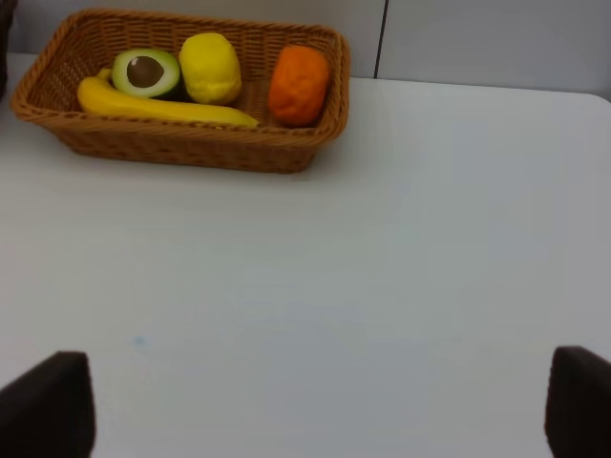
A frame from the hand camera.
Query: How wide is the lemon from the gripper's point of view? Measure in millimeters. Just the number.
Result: 54
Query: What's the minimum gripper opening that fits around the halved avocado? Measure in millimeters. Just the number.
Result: 68
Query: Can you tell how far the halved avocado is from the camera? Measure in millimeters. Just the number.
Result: 559
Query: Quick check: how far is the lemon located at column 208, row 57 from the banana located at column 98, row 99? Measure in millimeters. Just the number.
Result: 110
